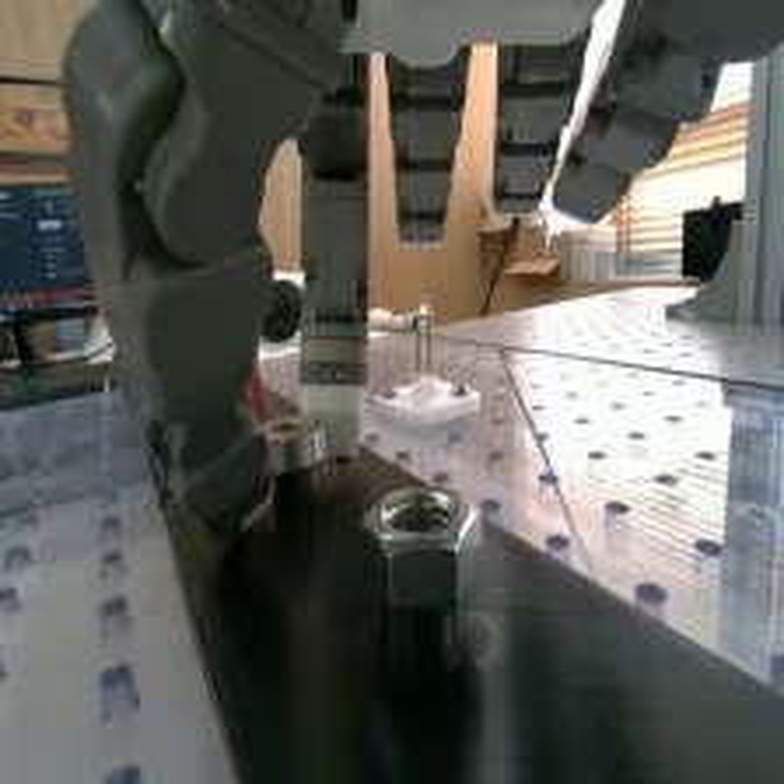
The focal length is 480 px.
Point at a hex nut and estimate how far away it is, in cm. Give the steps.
Position in the image: (421, 544)
Edge pixels: (369, 547), (481, 547)
Apparent size = 481 − 369 = 112 px
True size ≈ 1.9 cm
Depth = focal length × true size / apparent size = 480 × 1.9 / 112 = 8.1 cm
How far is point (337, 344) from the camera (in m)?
0.142
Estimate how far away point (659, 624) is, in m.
0.085
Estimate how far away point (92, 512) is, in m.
0.166
